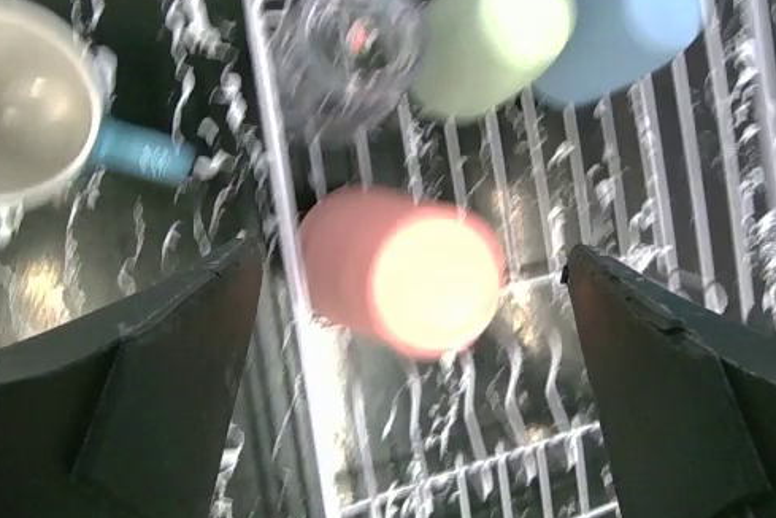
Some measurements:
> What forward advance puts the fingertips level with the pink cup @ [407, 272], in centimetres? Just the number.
5.1
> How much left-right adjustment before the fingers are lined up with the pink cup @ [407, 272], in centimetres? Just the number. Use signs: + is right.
-0.6
